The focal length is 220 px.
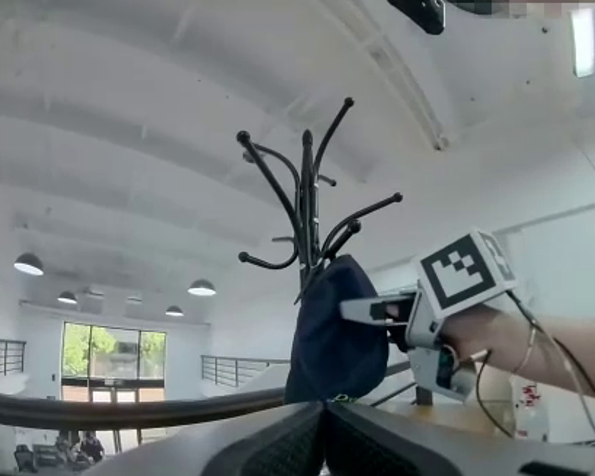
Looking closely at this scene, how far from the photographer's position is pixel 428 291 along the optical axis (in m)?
0.180

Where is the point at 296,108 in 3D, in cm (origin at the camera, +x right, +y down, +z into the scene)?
(-3.7, -152.6, 252.0)

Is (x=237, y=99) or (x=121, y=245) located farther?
(x=121, y=245)

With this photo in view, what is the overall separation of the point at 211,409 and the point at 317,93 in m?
2.869

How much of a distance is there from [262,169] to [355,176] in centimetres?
323.1

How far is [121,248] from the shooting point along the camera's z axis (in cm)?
450.4

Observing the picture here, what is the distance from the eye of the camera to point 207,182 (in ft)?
11.305

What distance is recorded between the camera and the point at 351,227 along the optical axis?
336 mm

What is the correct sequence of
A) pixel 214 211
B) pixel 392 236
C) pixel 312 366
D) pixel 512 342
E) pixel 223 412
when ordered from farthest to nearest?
1. pixel 214 211
2. pixel 392 236
3. pixel 223 412
4. pixel 312 366
5. pixel 512 342

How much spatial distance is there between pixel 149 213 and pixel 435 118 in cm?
468.6

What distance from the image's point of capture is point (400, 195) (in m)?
0.469

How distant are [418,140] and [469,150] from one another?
0.677 m

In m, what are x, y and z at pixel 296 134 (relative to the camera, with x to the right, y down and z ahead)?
(-0.032, -1.339, 2.835)

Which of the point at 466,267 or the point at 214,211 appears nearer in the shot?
the point at 466,267

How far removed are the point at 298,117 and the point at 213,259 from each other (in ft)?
12.786

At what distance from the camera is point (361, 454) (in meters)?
0.056

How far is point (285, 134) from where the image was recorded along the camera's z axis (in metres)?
2.829

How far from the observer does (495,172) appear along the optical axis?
82.45 inches

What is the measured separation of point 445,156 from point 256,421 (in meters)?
3.417

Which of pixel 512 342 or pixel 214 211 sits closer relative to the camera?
pixel 512 342

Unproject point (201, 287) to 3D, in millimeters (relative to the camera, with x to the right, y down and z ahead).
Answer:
(-1814, 866, 3911)

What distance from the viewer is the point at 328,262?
0.406 meters

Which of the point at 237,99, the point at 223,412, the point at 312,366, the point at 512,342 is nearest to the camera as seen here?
the point at 512,342
